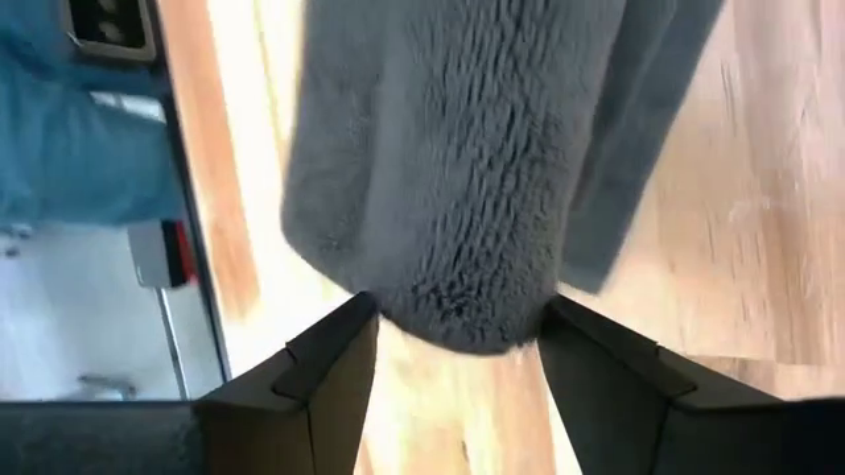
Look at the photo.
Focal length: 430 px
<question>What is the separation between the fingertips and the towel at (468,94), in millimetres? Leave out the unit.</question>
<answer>53</answer>
